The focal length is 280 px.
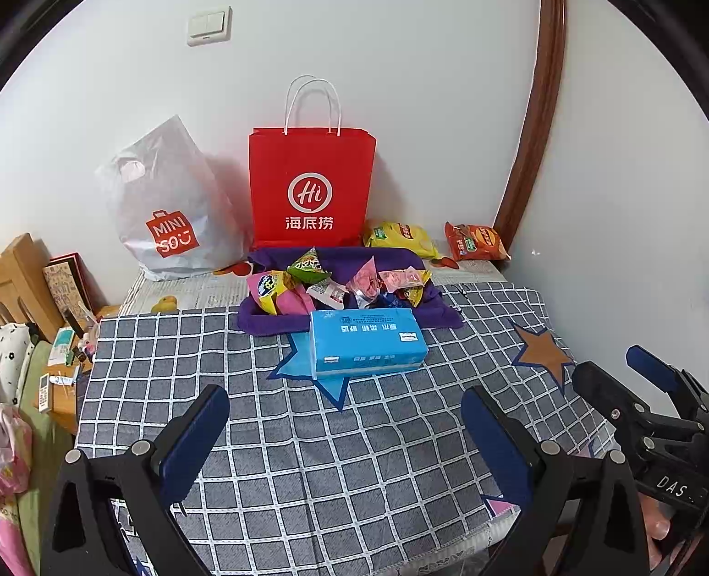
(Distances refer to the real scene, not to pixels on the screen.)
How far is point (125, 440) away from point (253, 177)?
47.4 centimetres

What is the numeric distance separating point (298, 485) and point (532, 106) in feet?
3.099

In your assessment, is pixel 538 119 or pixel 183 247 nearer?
pixel 183 247

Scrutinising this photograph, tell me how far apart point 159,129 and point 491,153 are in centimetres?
75.0

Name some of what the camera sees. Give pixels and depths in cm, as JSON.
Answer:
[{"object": "blue tissue pack", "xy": [366, 339], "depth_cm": 37.0}, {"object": "red paper bag", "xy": [311, 185], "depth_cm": 50.4}, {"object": "grey checked cloth", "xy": [304, 447], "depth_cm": 29.1}, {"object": "purple cloth", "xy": [436, 309], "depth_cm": 46.8}, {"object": "small mixed snack packets", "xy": [331, 287], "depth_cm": 48.7}]

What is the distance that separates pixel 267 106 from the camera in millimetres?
462

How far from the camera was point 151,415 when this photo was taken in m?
0.278

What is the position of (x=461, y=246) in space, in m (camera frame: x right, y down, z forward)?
(0.279, -0.111, 0.694)

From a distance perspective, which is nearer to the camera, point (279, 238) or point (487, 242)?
point (279, 238)

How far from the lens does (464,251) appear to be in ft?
2.257

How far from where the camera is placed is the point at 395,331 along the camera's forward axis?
1.264ft

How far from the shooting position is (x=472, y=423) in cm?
9.5

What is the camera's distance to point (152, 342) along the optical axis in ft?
1.203

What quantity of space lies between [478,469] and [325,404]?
0.228 metres

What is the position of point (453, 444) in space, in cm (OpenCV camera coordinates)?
(13.2, 20.2, 31.2)

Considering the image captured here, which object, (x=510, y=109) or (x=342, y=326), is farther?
(x=510, y=109)

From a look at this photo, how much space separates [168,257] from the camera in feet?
1.529

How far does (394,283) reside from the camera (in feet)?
1.596
